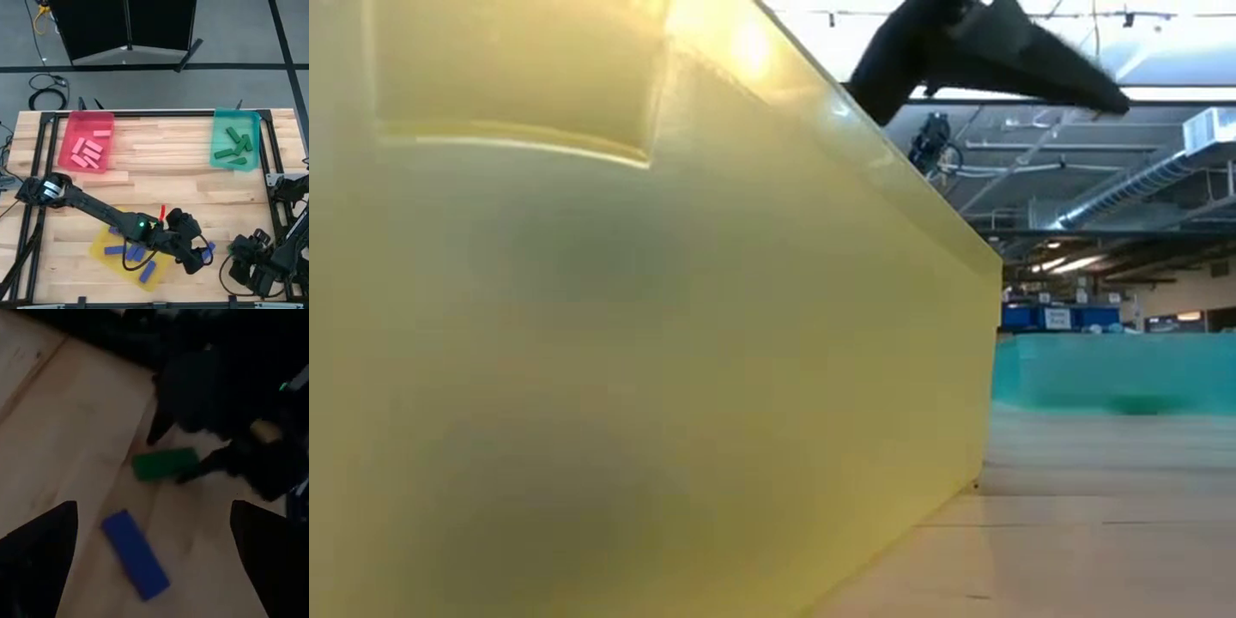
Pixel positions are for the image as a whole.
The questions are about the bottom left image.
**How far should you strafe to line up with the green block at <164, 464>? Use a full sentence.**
To be in line with the green block at <164, 464>, the fingertips should slide 2.8 centimetres to the right.

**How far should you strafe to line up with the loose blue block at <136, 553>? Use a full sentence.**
To be in line with the loose blue block at <136, 553>, the fingertips should slide 0.4 centimetres to the left.

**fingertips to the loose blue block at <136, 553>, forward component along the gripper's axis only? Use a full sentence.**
Along where the gripper points, the separation between its tips and the loose blue block at <136, 553> is 10.4 centimetres.

